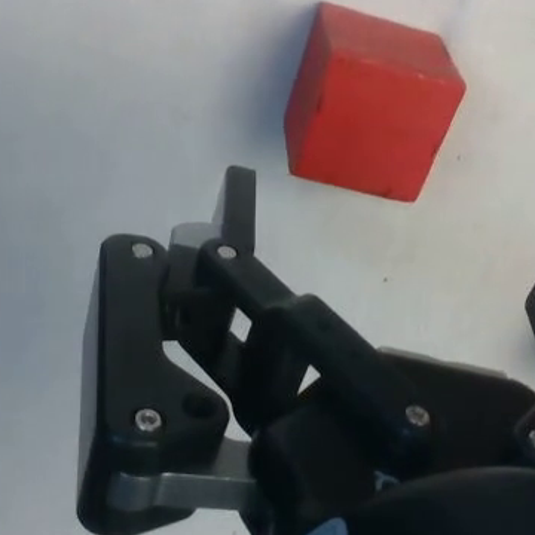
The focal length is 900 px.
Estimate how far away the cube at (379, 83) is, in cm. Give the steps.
Real span ~ 6.5 cm
Edge pixels: (349, 188), (397, 25)
Span in the image = sqrt((397 - 349)**2 + (188 - 25)**2) = 170 px
Distance from the camera = focal length * real span / span in the image = 900 * 6.5 / 170 = 34.4 cm
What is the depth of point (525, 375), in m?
0.470
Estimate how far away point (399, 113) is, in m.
0.324
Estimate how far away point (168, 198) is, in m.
0.396
